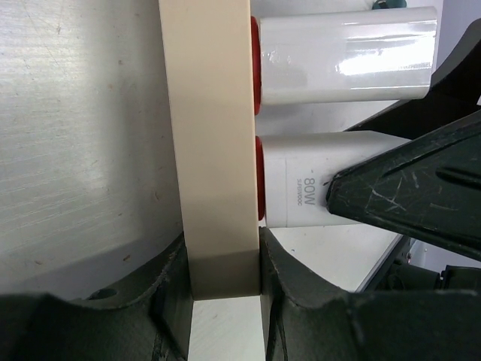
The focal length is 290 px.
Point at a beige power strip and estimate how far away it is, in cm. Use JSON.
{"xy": [206, 33], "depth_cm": 9.1}
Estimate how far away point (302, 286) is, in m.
0.08
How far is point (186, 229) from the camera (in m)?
0.11
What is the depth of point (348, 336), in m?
0.04
